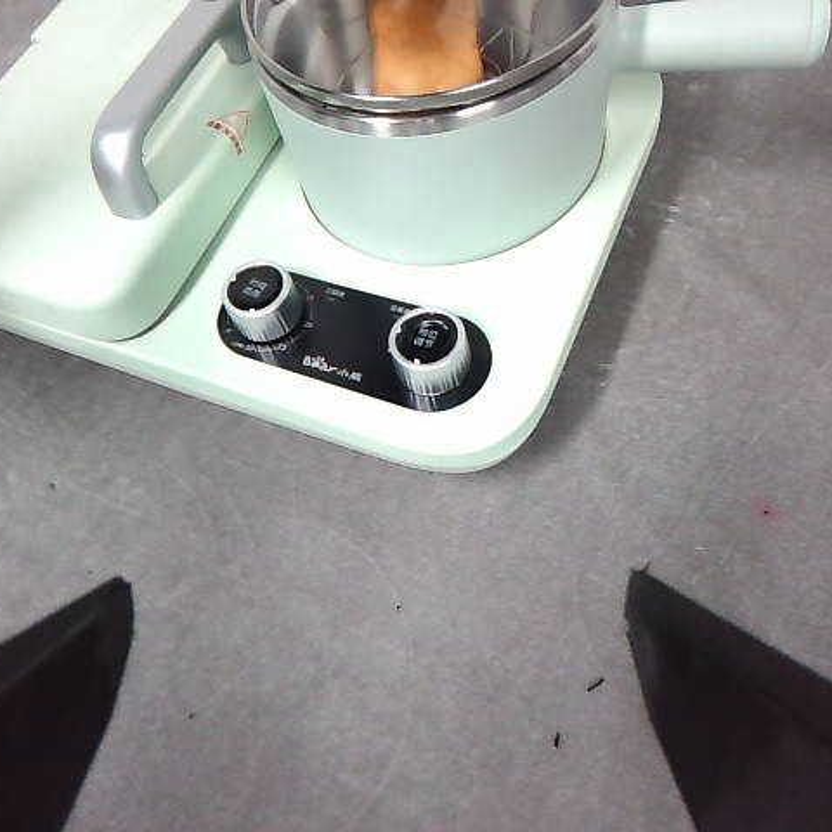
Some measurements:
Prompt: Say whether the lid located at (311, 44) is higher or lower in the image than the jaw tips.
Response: higher

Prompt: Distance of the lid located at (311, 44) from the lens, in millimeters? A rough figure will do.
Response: about 350mm

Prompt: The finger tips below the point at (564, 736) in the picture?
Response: no

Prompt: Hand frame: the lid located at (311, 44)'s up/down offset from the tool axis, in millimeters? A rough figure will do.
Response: 99mm up

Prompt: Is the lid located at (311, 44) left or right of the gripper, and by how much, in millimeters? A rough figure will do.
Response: 29mm to the left

